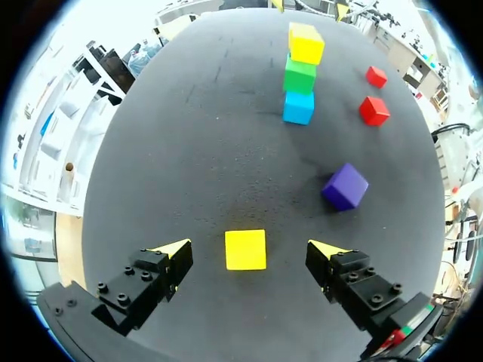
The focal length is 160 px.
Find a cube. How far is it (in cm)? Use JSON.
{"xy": [245, 250], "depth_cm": 11.0}
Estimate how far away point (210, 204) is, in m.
0.152
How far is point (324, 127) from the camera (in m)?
0.166
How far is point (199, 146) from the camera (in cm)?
17.0
